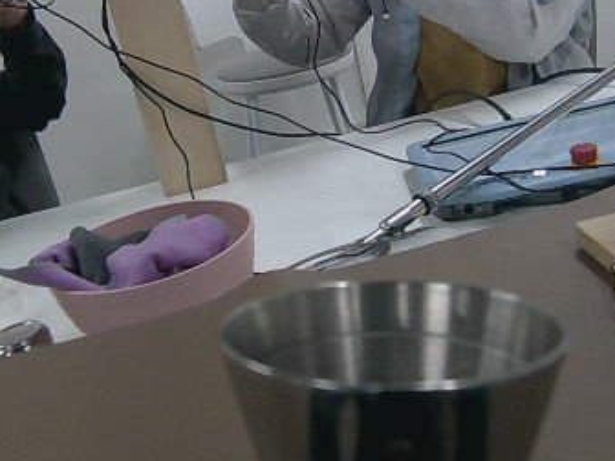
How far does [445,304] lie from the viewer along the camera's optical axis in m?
0.149

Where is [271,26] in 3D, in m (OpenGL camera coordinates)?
(-0.060, 0.343, -1.414)

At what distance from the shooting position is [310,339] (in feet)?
0.476

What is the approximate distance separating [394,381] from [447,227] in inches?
30.56

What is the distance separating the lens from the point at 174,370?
0.550 metres

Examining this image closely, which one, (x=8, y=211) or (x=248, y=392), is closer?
(x=248, y=392)

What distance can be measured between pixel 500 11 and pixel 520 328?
1.105 meters

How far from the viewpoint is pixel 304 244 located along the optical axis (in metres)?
0.951

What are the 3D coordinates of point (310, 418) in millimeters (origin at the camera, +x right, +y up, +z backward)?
(0, -25, -117)

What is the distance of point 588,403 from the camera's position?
43.4 cm

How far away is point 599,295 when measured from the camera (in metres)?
0.523

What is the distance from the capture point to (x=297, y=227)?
1002 millimetres

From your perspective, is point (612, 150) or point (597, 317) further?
point (612, 150)

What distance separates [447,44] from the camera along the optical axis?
4.662 feet

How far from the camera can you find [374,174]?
111.8 cm

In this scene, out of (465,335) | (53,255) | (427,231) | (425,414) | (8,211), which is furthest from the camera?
(8,211)

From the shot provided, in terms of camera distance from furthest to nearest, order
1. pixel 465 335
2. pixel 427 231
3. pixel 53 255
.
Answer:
1. pixel 427 231
2. pixel 53 255
3. pixel 465 335

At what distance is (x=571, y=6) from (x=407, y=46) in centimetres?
34.2

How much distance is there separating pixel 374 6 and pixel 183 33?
501 mm

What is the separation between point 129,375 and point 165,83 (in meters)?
0.661

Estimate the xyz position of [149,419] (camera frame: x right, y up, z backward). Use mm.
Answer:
(-92, -110, -507)

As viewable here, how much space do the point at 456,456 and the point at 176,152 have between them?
3.578 feet

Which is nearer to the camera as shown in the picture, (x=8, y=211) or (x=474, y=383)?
(x=474, y=383)
